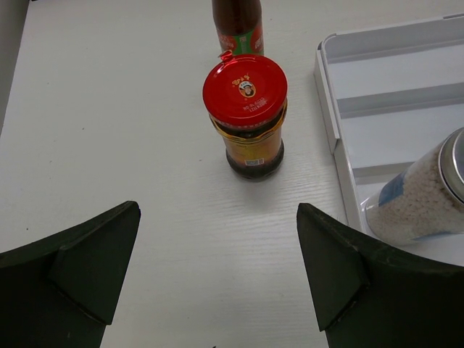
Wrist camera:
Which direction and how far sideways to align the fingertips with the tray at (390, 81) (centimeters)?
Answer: 20.0 centimeters to the right
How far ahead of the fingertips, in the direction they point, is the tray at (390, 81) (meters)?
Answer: Roughly 0.222 meters
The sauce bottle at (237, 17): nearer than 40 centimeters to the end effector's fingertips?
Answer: Yes
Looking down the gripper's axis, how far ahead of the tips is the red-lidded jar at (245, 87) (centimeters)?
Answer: Roughly 10.8 centimeters
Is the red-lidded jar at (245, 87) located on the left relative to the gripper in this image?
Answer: No
